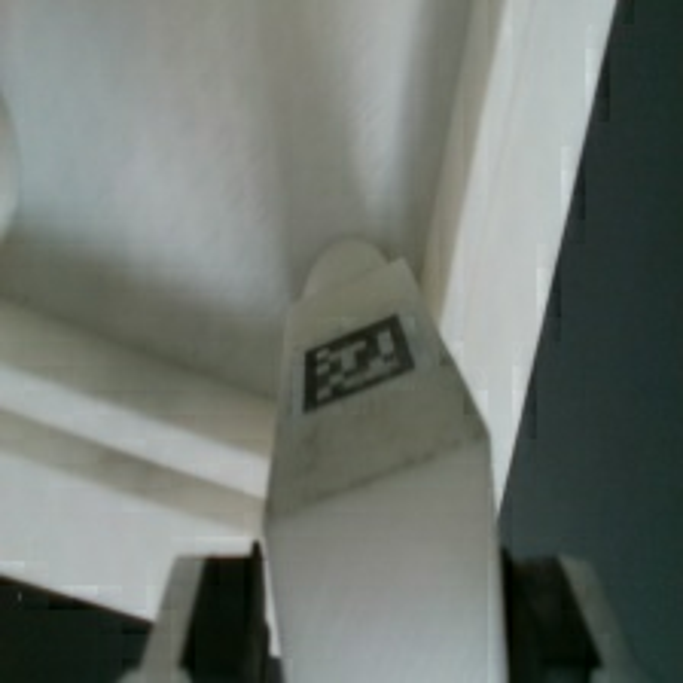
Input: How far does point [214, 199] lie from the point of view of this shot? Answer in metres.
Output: Roughly 0.14 metres.
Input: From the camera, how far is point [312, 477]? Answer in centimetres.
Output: Roughly 7 centimetres.
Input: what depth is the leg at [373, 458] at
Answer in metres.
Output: Roughly 0.07 metres.
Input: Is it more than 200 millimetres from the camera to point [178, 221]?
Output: No.
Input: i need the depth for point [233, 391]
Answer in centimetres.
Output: Roughly 14 centimetres.
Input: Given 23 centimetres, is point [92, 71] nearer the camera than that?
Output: Yes.
